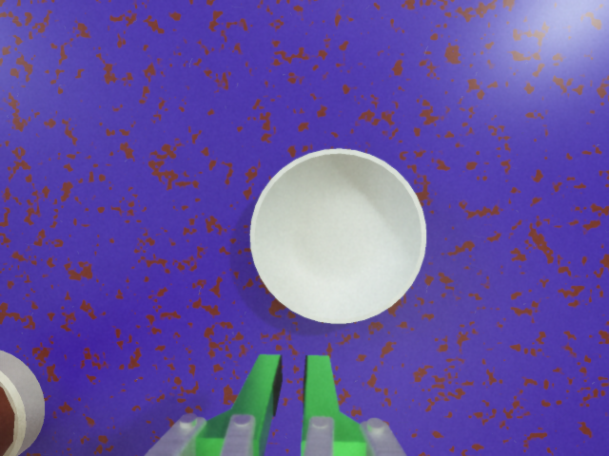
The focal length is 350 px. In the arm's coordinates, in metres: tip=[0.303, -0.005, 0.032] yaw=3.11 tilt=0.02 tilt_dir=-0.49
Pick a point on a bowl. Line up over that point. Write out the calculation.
Bowl: pixel (338, 236)
Where the gripper would land: (305, 311)
Offset right in the image ≈ 0.022 m
Offset up in the image ≈ 0.048 m
Image right, in the arm's axes = (cos(yaw), sin(yaw)) = (cos(3.11), sin(3.11)) = (-1.000, 0.032)
Image up, in the arm's axes = (-sin(yaw), cos(yaw)) = (-0.032, -1.000)
Move = offset right × image right + offset up × image up = 0.022 × (-1.000, 0.032) + 0.048 × (-0.032, -1.000) = (-0.024, -0.047) m
Target = tip + move = (0.303, -0.005) + (-0.024, -0.047) = (0.279, -0.052) m
Distance to move = √((-0.024)² + (-0.047)²) = 0.053 m
Lined up before moving (within 0.02 m)? 0.053 ≥ 0.02, so no
